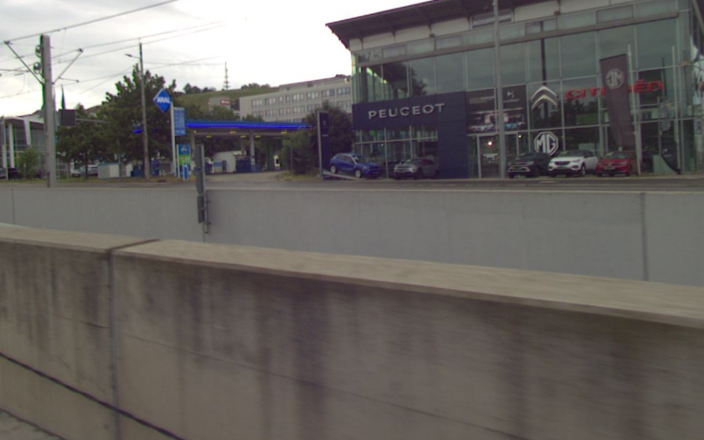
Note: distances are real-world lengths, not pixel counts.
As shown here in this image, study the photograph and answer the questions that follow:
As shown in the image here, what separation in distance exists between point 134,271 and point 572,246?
40.1 ft

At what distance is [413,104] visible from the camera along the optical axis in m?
49.0

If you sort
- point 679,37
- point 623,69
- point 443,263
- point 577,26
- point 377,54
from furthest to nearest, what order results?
1. point 377,54
2. point 577,26
3. point 679,37
4. point 623,69
5. point 443,263

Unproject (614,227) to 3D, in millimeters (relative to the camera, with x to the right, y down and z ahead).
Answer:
(4077, 104, 10804)

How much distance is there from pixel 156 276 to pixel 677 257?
12752 millimetres

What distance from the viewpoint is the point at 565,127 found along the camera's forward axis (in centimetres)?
4307

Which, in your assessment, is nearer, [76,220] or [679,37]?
[76,220]

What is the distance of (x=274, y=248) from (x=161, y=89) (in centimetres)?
4982

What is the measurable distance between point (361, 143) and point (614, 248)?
41.8 meters

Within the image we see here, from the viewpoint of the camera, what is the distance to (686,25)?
4176 cm

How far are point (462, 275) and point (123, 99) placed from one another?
5327cm

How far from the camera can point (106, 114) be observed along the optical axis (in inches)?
2422

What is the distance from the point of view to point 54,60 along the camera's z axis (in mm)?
29144

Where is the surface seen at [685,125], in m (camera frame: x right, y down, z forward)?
(19.03, -5.30, 39.46)

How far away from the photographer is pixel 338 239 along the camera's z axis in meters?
14.1

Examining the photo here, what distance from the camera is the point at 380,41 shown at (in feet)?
164

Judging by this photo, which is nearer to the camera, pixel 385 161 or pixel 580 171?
pixel 580 171

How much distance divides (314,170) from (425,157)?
10809mm

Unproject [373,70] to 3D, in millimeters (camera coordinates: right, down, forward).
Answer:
(1571, -11099, 50432)

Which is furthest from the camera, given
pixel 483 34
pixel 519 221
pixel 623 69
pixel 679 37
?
pixel 483 34

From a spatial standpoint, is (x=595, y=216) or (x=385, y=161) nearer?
(x=595, y=216)

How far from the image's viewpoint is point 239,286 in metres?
16.0

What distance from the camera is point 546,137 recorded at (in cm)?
4376
